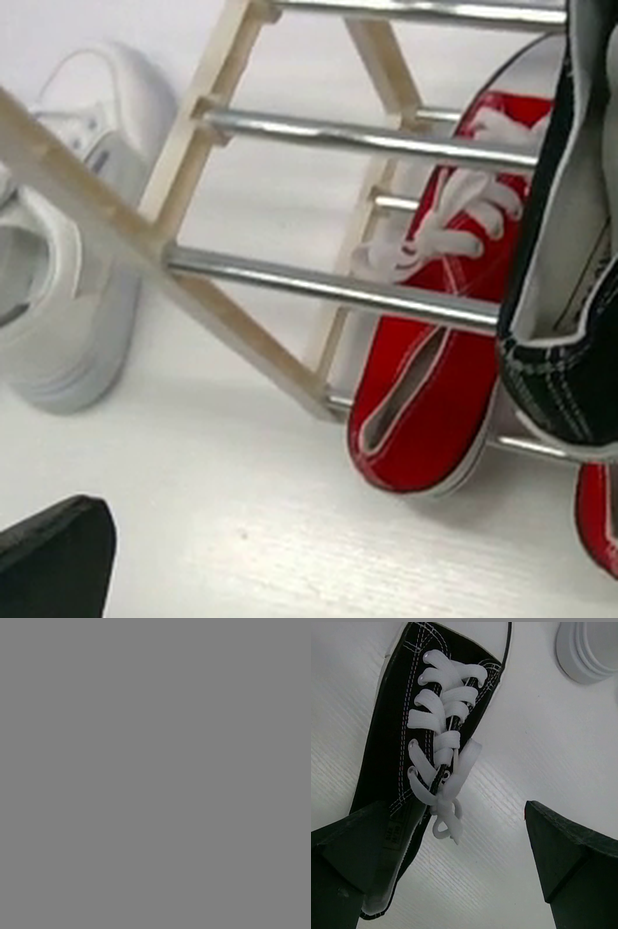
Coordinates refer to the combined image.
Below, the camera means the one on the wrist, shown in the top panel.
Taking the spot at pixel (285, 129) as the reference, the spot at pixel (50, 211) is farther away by 8.0 inches.
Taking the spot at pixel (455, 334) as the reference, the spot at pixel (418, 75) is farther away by 7.1 inches.
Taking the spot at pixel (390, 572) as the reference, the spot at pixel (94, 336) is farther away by 3.1 inches.
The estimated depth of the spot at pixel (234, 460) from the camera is 19.8 inches.
